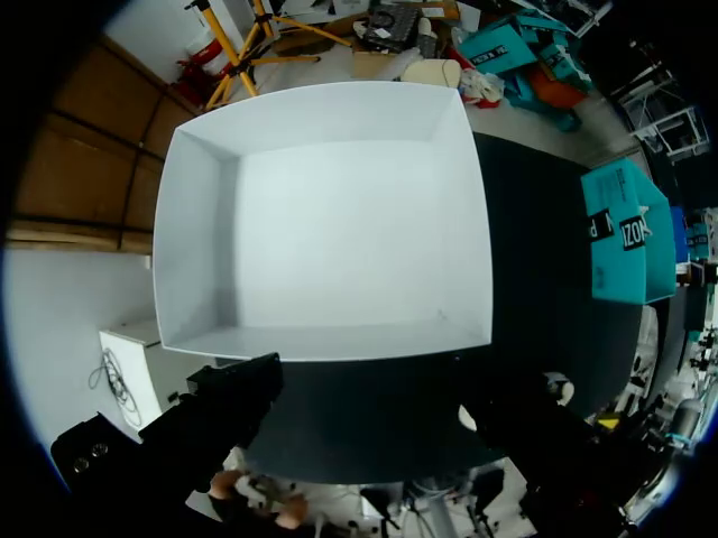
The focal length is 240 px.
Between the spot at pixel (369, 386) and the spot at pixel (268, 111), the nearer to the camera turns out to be the spot at pixel (268, 111).
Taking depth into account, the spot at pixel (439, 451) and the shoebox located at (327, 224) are 460mm apart.
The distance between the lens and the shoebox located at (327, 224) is 340mm.
